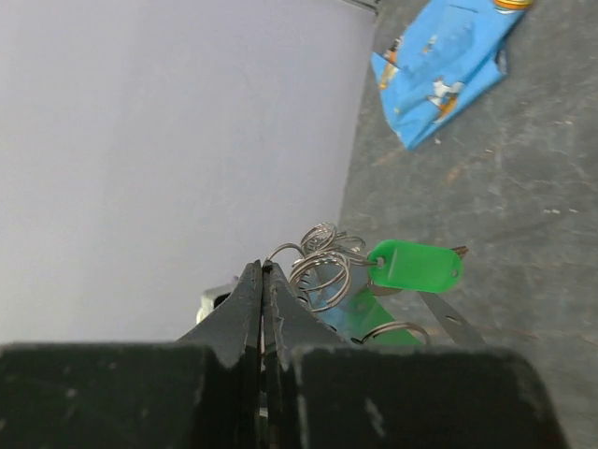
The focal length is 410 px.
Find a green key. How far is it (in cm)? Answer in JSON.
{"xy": [417, 267], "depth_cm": 19.6}
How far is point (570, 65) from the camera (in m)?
0.328
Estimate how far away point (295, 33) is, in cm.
75.3
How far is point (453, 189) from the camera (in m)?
0.432
